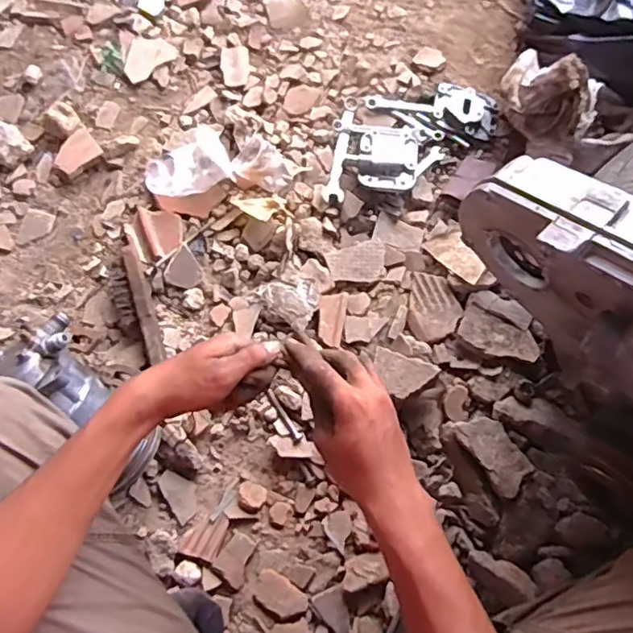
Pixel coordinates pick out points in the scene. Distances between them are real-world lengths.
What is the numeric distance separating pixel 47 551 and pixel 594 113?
869 millimetres

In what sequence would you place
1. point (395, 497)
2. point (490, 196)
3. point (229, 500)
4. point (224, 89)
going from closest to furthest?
point (395, 497) → point (490, 196) → point (229, 500) → point (224, 89)

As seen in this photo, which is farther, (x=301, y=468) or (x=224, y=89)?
(x=224, y=89)

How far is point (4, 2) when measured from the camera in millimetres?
1006

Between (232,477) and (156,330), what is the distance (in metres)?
0.231

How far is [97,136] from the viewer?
939 millimetres

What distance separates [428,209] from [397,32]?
345mm

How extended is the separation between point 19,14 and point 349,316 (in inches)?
30.45

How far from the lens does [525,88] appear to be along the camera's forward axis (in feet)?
2.795

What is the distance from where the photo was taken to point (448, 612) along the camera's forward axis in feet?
1.419

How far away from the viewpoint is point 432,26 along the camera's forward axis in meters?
1.027

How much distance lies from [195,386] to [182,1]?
83.6 cm

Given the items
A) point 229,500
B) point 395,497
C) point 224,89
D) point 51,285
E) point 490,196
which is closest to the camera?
point 395,497

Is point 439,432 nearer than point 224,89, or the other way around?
point 439,432

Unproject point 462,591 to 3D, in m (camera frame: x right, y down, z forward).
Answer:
(0.109, 0.206, 0.438)

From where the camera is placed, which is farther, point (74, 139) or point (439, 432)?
point (74, 139)

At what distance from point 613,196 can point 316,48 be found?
699mm

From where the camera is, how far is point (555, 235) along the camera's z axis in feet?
1.549

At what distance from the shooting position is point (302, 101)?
0.983 m

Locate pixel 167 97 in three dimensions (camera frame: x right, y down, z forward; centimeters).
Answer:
(-24.7, -36.4, 97.4)

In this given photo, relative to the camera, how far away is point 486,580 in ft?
2.450

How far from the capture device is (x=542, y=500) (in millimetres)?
779

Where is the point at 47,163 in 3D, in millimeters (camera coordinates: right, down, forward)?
(-420, -239, 913)
